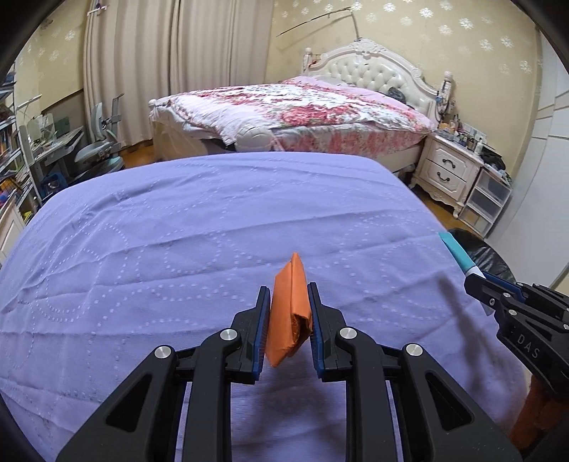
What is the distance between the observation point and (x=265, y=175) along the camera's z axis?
306 mm

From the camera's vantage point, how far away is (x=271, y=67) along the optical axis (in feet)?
8.180

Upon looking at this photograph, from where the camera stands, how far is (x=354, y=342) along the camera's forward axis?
0.071 m

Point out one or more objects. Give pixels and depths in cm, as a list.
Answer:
- purple tabletop [177,231]: 21.0 cm
- folded orange wrapper [290,309]: 9.2 cm

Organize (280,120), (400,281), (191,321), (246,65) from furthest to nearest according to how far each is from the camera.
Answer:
(246,65) > (280,120) > (400,281) > (191,321)

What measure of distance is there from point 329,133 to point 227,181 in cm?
54.7

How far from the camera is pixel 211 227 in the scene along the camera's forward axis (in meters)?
0.218

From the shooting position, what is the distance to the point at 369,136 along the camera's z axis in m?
0.866

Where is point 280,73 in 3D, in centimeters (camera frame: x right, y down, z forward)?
(-10.8, -251.0, 262.2)

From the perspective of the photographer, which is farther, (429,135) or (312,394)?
(429,135)

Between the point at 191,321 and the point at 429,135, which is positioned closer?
the point at 191,321

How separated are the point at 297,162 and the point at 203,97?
94.7cm

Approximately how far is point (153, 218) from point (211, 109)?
629mm

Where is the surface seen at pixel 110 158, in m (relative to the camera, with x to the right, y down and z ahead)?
(-1.780, -0.811, 1.540)

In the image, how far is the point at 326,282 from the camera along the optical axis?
0.178 m

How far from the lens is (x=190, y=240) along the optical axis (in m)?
0.201

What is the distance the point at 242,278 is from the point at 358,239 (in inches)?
4.90

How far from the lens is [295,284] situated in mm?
103
